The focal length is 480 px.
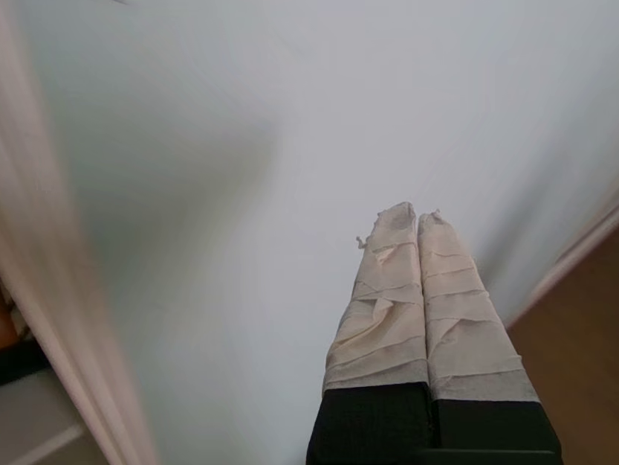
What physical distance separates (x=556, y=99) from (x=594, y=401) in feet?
3.33

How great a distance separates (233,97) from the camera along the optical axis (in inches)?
6.21

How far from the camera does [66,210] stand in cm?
15.0

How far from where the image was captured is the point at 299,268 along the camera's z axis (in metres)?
0.25

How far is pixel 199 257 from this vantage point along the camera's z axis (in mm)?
196

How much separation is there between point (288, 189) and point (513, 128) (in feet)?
0.68

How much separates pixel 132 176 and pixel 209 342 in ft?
0.38

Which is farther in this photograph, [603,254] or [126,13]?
[603,254]

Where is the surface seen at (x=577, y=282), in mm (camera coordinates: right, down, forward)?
(787, 146, 1330)

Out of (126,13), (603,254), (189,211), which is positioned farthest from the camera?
(603,254)

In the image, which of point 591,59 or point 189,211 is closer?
point 189,211

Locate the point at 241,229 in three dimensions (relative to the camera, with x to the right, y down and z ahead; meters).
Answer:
(-0.027, -0.001, 0.202)

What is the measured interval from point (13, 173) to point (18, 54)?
33 mm

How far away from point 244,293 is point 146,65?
124mm

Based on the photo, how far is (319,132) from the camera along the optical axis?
0.637 ft

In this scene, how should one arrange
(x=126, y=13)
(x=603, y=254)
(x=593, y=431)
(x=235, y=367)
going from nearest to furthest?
(x=126, y=13), (x=235, y=367), (x=593, y=431), (x=603, y=254)

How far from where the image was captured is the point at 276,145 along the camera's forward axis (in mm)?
183

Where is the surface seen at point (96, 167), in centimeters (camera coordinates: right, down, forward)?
(-6.0, -1.8, 14.5)

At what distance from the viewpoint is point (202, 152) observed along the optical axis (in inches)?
6.44

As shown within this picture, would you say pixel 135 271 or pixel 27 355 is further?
pixel 27 355

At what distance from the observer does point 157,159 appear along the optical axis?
0.510ft

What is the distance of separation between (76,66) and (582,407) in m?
1.26

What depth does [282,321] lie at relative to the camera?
27.9 cm
